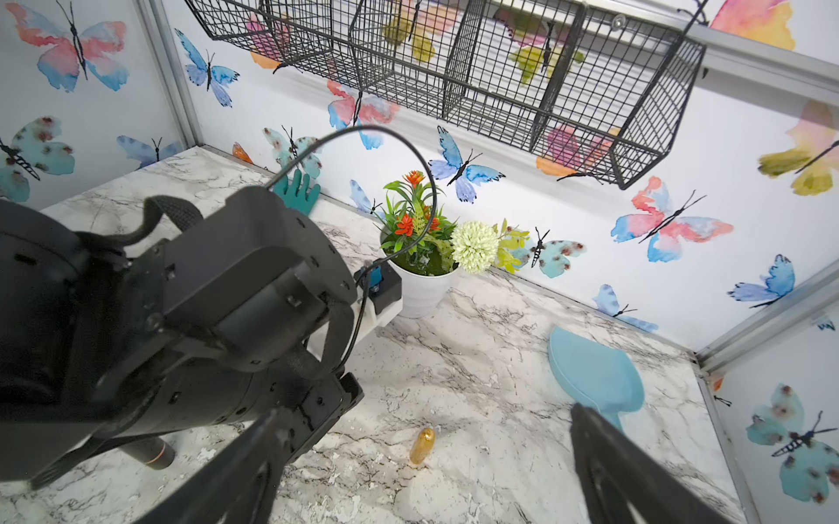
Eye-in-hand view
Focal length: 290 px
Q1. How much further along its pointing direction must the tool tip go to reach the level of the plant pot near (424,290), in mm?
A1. 277 mm

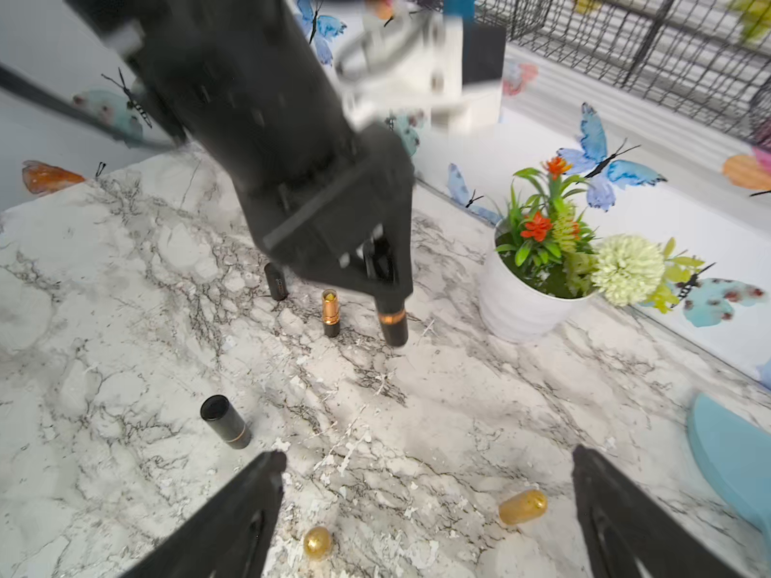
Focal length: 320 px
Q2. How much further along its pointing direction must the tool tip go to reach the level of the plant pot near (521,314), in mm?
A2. 244 mm

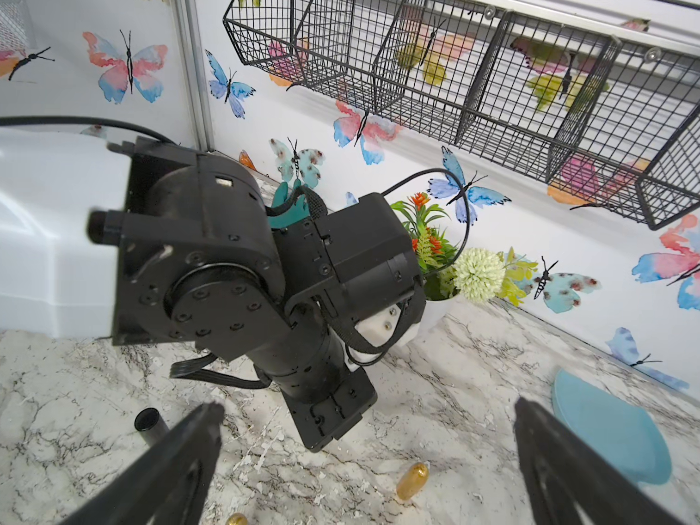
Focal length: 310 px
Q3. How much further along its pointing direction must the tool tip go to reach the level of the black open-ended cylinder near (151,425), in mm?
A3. 116 mm

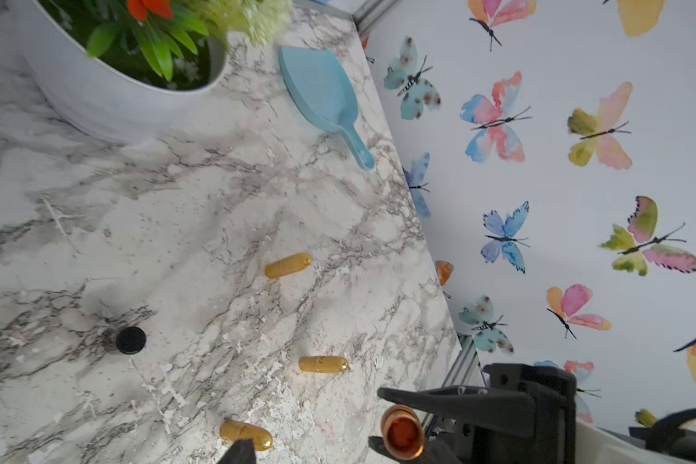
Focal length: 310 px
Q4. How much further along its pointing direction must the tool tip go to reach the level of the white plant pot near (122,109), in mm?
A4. 182 mm

